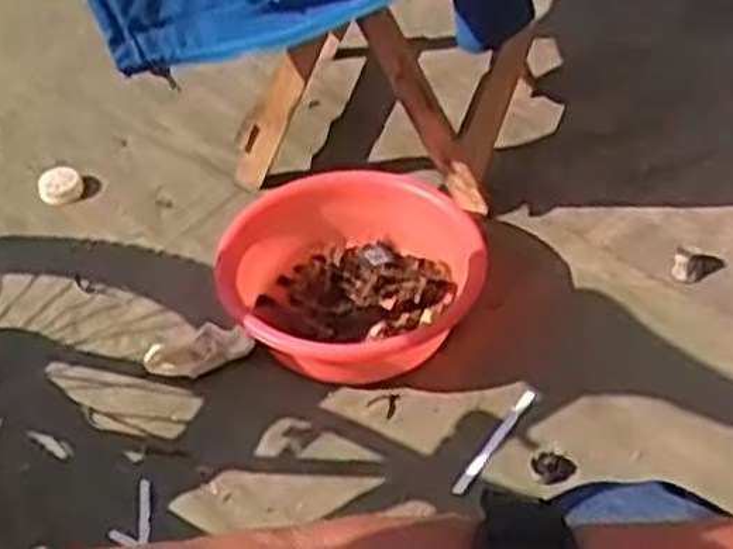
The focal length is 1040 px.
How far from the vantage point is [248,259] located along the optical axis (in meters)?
1.11

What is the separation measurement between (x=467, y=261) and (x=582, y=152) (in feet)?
1.04

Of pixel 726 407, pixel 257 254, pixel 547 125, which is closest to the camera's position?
pixel 726 407

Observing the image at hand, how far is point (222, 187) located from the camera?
1239 mm

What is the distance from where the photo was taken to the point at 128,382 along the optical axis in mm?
1022

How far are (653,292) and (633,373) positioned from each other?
123 millimetres

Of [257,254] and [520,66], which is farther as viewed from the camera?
[520,66]

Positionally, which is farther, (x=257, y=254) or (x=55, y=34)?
(x=55, y=34)

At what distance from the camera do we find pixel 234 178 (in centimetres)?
124.1

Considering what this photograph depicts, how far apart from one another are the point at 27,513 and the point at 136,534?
0.10 metres

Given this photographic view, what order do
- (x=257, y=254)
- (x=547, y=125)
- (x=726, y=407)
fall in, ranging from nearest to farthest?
(x=726, y=407)
(x=257, y=254)
(x=547, y=125)

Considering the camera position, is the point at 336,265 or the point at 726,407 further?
the point at 336,265

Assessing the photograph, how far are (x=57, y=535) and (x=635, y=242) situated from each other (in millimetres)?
681

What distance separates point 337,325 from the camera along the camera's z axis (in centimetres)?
103.1

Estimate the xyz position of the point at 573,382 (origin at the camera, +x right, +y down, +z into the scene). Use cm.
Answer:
(20.1, 10.5, 101.3)

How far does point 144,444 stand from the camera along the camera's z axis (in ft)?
3.22

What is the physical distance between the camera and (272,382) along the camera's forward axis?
1.01 m

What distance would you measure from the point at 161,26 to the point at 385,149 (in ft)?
1.18

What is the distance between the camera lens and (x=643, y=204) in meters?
1.23

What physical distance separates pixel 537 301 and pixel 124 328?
1.430 feet

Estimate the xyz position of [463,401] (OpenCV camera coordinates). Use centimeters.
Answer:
(9.3, 12.3, 100.6)

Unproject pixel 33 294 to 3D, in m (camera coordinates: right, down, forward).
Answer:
(-0.367, 0.022, 1.136)

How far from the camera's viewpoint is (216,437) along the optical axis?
987 millimetres
